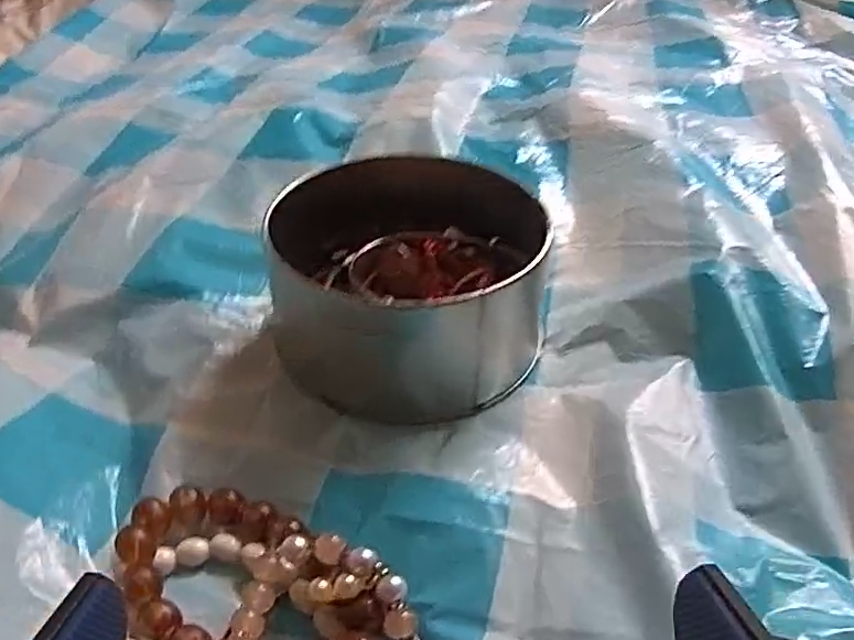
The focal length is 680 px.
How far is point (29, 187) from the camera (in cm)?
34.2
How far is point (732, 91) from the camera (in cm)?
35.9
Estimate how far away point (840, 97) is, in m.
0.36
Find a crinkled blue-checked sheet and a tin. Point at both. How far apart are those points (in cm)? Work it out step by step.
Crinkled blue-checked sheet: at (784, 337), depth ≈ 21.2 cm
Tin: at (409, 337), depth ≈ 19.7 cm
Gap across the image ≈ 13.3 cm
Depth gap = 21.2 - 19.7 = 1.5 cm
Distance = √(gap across the image² + depth gap²) = √(13.3² + 1.5²) = 13.4 cm
